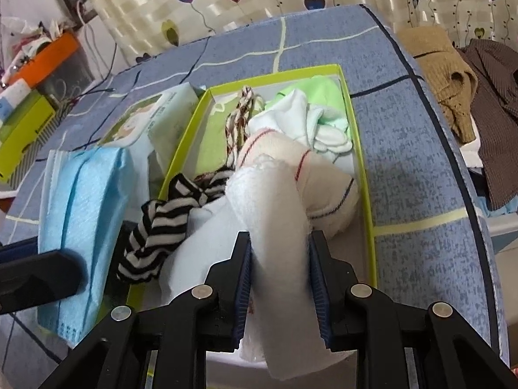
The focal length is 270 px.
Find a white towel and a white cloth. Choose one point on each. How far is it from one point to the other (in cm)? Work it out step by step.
White towel: pixel (263, 197), depth ≈ 11.2 cm
White cloth: pixel (292, 116), depth ≈ 18.8 cm
Gap across the image ≈ 5.2 cm
Depth gap = 18.8 - 11.2 = 7.6 cm
Distance = sqrt(gap across the image^2 + depth gap^2) = sqrt(5.2^2 + 7.6^2) = 9.2 cm
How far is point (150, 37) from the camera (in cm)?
58.2
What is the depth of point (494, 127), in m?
0.432
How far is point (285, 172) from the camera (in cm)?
12.1
